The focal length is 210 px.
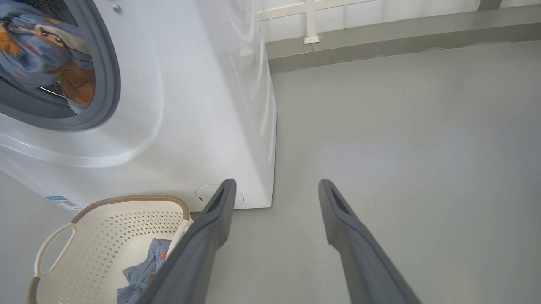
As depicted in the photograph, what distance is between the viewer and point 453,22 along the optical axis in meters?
0.91

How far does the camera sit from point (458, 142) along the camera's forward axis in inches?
21.15

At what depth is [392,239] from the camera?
413 mm

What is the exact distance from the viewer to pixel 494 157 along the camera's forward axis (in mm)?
487

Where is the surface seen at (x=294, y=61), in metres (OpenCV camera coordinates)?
(0.112, -0.434, 0.966)

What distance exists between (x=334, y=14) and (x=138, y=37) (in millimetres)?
1035

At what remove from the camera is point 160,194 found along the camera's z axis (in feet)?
1.55

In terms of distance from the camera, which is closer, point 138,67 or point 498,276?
point 138,67

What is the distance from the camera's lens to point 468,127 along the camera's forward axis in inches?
22.21

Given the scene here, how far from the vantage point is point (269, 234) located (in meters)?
0.47

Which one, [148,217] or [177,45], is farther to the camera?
[148,217]

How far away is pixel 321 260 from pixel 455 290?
0.23 m

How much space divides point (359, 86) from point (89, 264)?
3.234ft

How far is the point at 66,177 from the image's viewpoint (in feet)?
1.45

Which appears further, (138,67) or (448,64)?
(448,64)

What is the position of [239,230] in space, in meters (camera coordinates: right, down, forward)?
(-0.074, 0.185, 0.494)

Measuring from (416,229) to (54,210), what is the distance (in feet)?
3.50
